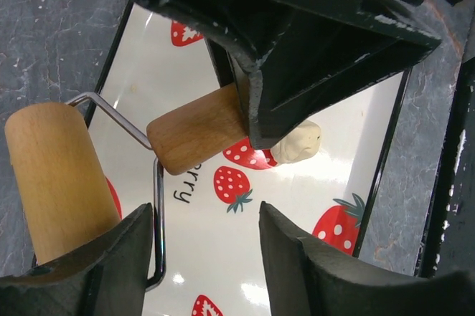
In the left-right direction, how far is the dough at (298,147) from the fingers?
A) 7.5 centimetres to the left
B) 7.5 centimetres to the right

B

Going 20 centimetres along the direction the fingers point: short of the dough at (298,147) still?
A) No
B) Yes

A

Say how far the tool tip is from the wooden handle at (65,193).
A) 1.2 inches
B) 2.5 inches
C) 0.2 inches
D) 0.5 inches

B

